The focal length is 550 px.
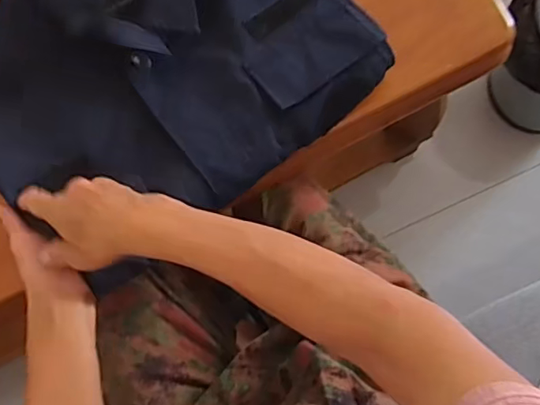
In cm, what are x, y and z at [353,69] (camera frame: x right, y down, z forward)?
(8.1, -12.7, 53.2)

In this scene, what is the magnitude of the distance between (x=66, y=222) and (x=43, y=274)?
75 mm

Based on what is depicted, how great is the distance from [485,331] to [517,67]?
41.4 centimetres

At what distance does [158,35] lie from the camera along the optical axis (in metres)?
0.535

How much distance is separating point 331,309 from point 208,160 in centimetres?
23.5

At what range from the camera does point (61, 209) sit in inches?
17.11

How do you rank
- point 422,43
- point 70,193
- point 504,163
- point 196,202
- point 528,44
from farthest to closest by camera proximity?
point 504,163 > point 528,44 > point 422,43 > point 196,202 > point 70,193

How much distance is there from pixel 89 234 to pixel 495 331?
43.1cm

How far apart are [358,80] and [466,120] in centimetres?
67.2

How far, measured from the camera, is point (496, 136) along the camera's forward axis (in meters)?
1.099

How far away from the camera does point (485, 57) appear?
0.596m

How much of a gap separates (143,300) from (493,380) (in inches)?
16.38

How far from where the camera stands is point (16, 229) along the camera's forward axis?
0.501 m

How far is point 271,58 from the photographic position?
0.533m

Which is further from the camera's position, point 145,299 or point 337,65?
point 145,299

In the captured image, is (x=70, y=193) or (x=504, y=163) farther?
(x=504, y=163)

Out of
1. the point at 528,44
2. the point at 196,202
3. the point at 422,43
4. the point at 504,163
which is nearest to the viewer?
the point at 196,202

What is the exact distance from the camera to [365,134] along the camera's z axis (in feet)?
1.972

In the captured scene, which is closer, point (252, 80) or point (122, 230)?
point (122, 230)

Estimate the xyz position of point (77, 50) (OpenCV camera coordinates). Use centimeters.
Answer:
(-17.3, -13.6, 52.6)

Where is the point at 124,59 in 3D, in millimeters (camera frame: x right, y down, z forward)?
(-134, -132, 537)

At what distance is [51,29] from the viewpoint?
518 mm

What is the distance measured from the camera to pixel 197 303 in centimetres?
62.2
